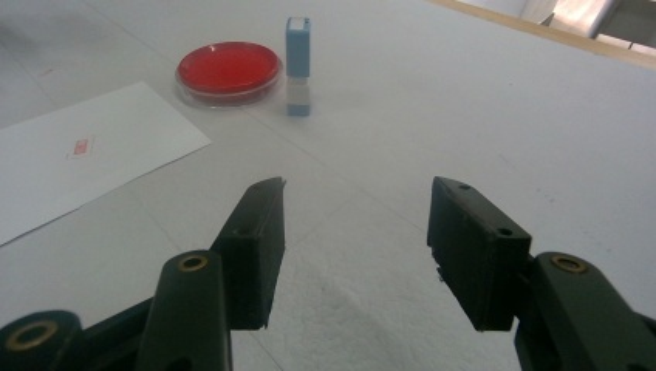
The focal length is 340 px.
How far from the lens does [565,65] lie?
30.3 centimetres

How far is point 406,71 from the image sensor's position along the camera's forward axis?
0.29 m

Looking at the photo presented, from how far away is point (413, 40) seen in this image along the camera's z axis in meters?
0.33

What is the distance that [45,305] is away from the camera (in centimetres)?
14.0

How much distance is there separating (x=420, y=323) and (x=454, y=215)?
0.245 ft

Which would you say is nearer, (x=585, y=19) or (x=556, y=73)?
(x=556, y=73)

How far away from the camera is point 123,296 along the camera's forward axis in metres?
0.14

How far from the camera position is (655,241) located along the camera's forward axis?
17.4 cm

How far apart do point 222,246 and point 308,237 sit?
0.10 meters

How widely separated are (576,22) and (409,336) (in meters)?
2.58

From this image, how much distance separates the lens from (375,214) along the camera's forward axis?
7.05 inches

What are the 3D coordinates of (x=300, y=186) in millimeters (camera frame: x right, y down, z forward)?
(-15, 1, 191)

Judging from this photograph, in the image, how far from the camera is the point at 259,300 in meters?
0.07

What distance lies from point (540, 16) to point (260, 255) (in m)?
2.11

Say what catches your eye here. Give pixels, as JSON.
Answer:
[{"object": "small blue-and-clear stamp", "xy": [299, 65]}]

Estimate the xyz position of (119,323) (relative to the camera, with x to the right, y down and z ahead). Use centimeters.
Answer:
(-3.7, 2.5, 6.0)

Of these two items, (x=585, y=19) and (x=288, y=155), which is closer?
(x=288, y=155)

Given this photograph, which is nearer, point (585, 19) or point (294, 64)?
point (294, 64)
